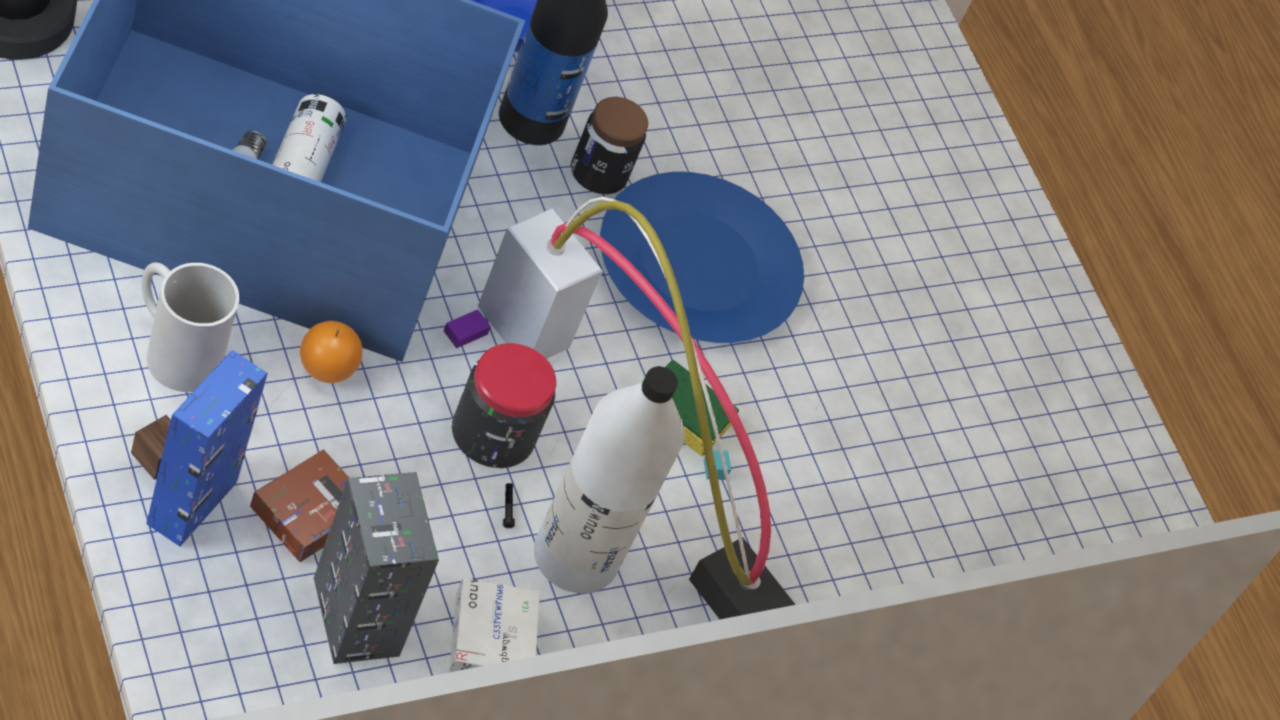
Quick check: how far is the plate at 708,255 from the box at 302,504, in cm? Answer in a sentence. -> distance from the plate at 708,255 to the box at 302,504 is roughly 59 centimeters
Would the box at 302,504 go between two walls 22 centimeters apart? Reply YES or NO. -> YES
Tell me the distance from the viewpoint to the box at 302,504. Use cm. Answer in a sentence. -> Measured from the camera, the box at 302,504 is 259 centimeters away.
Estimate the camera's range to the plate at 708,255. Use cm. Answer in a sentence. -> The plate at 708,255 lies at roughly 294 centimeters from the camera.
